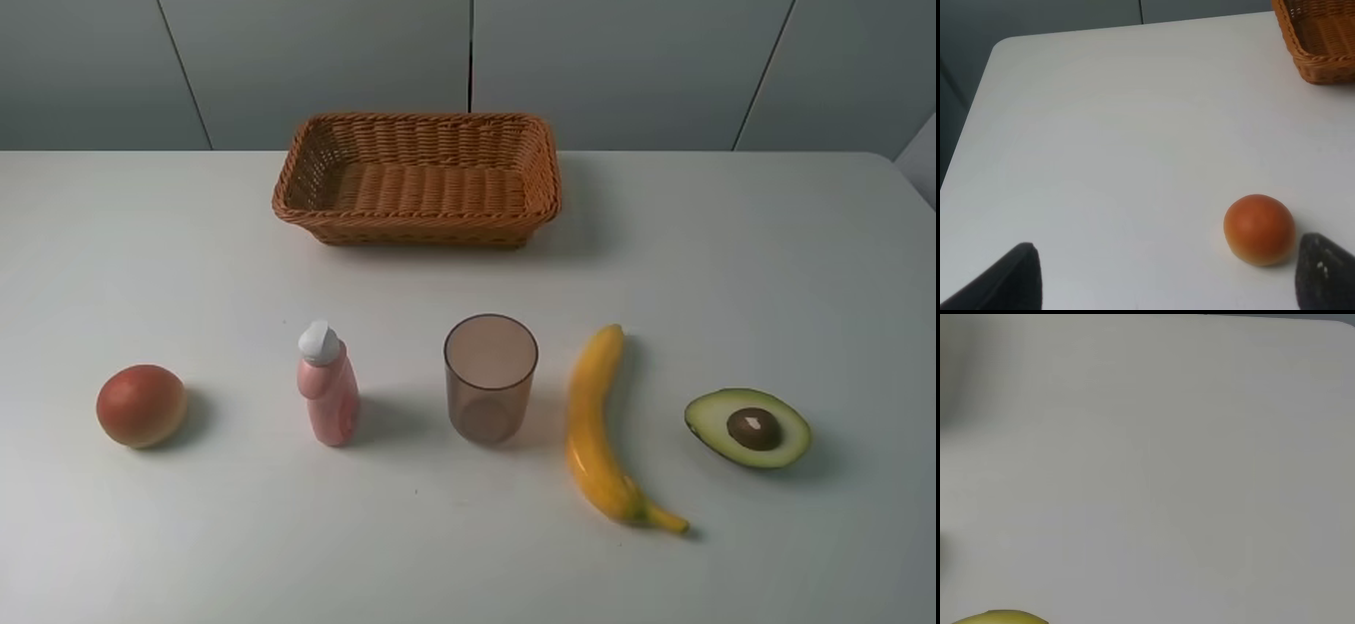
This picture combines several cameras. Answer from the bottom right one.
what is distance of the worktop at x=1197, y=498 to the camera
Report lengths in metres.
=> 0.495
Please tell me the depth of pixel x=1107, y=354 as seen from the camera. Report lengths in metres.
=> 0.608
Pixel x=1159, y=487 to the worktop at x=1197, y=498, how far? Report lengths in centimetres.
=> 3.2
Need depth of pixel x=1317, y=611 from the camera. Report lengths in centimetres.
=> 43.6
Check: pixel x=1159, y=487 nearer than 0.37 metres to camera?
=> No.
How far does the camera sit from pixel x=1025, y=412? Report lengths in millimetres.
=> 540
